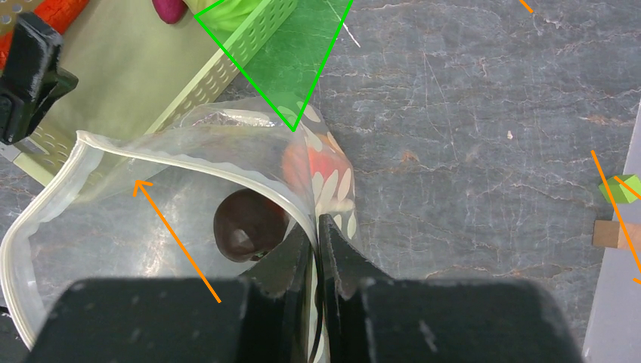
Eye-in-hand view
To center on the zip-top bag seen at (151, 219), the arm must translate left.
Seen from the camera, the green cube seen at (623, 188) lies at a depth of 0.358 meters.
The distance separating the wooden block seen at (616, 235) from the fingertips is 0.386 meters.
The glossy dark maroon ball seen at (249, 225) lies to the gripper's left.
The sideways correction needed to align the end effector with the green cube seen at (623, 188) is 0.339 meters right.
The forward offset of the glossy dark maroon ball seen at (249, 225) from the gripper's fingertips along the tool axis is 0.060 meters.
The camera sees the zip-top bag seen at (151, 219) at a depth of 0.335 meters.
